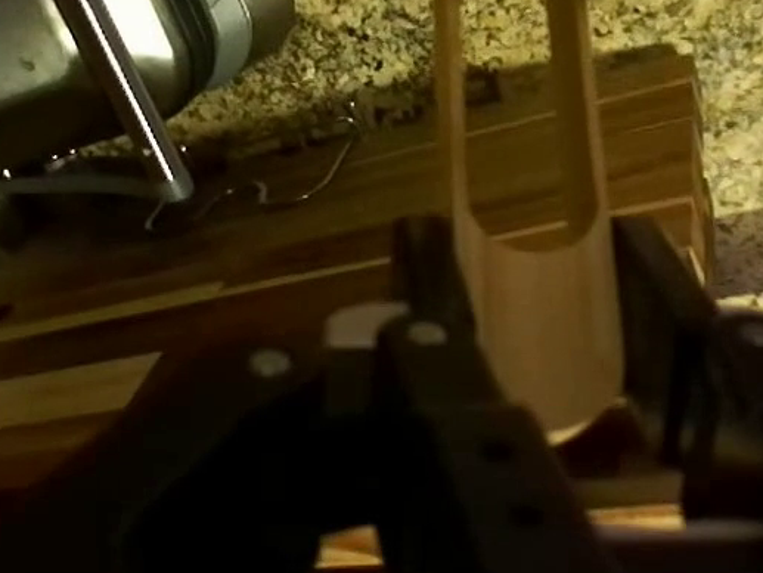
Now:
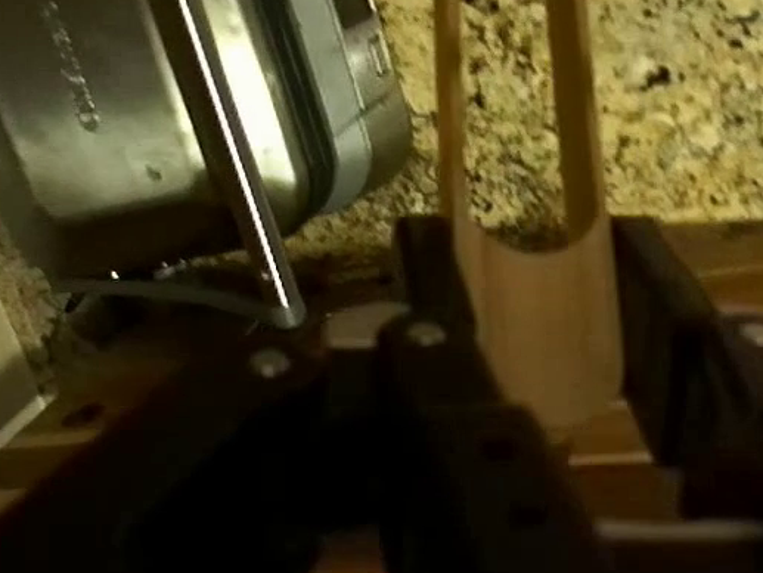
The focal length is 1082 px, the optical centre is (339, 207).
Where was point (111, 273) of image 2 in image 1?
[3, 173]
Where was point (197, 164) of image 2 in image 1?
[69, 51]
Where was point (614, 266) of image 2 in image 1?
on the gripper
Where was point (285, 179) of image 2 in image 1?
[163, 57]
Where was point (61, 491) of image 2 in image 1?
on the gripper
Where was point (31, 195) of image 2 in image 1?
out of view
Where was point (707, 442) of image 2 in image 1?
on the gripper
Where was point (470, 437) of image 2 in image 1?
on the gripper
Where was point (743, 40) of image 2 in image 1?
out of view
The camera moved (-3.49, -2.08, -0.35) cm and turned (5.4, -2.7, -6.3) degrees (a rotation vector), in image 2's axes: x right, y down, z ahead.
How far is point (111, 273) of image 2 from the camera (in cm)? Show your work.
Match in image 1: (3, 173)
Lens distortion: small
Corrected for the turn = (3, 173) rotated by (-5.4, 2.7, 6.3) degrees = (58, 241)
Shift in x = 58 - 111 = -53 px
Pixels from centre = 58 - 339 = -281 px
Depth = (focal length * move right - pixels from centre * move ahead) / shift = (1082 * (-3.49) - (-281) * (-0.35)) / (-53) = (-3776.18 - 98.35) / (-53) = -3874.53 / (-53) = 73.1 cm
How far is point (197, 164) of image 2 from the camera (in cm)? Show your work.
Match in image 1: (69, 51)
Lens distortion: small
Corrected for the turn = (69, 51) rotated by (-5.4, 2.7, 6.3) degrees = (138, 130)
Shift in x = 138 - 197 = -59 px
Pixels from centre = 138 - 339 = -201 px
Depth = (focal length * move right - pixels from centre * move ahead) / shift = (1082 * (-3.49) - (-201) * (-0.35)) / (-59) = (-3776.18 - 70.35) / (-59) = -3846.53 / (-59) = 65.2 cm
